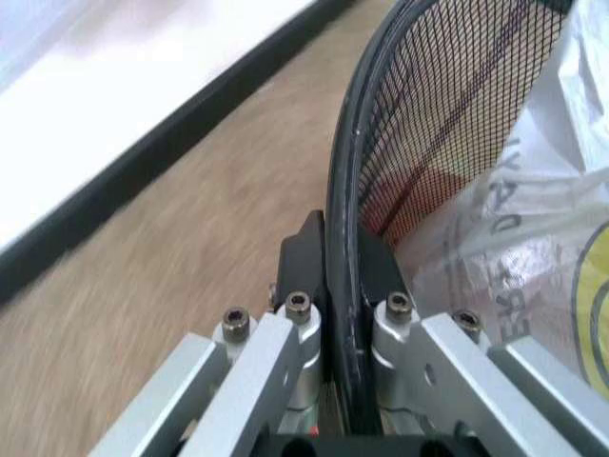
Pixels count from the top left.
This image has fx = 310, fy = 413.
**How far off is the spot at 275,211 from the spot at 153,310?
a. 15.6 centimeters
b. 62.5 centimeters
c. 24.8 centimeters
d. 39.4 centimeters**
a

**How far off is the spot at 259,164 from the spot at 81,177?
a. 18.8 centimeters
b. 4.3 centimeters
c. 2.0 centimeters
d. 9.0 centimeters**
a

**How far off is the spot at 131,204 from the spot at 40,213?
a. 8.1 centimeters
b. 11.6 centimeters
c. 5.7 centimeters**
a

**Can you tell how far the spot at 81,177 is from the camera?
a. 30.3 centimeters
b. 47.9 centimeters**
a

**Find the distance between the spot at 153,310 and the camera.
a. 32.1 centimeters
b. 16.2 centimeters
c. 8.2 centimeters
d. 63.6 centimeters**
a

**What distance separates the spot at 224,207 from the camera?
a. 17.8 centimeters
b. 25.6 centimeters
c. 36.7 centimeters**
c

